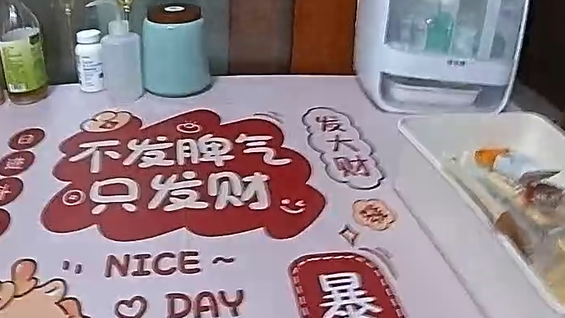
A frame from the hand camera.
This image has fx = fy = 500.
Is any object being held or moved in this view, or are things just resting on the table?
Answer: Just resting on the table
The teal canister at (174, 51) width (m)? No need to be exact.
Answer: 0.10 meters
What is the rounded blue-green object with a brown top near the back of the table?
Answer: A lidded canister
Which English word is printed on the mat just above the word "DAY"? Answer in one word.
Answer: Nice
